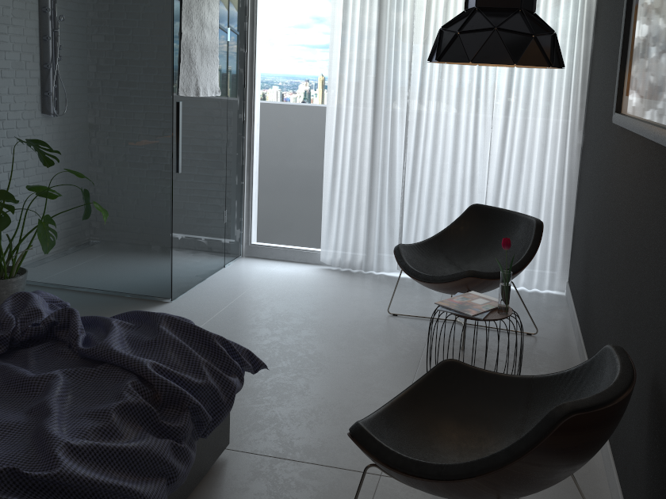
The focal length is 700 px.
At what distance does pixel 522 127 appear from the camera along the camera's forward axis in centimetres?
481

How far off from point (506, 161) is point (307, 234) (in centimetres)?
165

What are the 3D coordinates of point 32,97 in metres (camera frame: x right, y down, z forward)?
(-1.91, -0.97, 4.47)

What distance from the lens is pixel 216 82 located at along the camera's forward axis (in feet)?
15.7

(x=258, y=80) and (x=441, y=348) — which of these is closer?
(x=441, y=348)

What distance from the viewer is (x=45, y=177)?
458 cm

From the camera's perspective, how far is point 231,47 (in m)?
5.00

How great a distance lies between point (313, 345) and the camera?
3.95 metres

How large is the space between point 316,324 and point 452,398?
1775mm

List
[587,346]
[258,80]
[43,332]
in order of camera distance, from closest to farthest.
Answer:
[43,332], [587,346], [258,80]

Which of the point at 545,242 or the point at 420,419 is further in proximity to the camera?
the point at 545,242

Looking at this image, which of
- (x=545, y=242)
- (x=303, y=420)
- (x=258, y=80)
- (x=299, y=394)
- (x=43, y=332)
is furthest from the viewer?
(x=258, y=80)

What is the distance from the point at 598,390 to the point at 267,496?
47.7 inches

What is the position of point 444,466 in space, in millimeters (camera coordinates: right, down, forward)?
(304, 587, 1948)

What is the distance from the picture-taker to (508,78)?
4746 mm

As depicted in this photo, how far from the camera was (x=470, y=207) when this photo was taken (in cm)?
458

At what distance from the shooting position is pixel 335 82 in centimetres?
512

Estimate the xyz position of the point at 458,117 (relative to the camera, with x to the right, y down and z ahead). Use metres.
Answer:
(0.89, -0.94, 4.89)

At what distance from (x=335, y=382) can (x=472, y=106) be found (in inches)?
94.2

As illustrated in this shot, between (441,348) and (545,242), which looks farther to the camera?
(545,242)

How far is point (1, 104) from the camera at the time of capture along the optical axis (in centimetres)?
454

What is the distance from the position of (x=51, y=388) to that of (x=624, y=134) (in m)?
2.46

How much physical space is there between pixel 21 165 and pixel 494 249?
122 inches
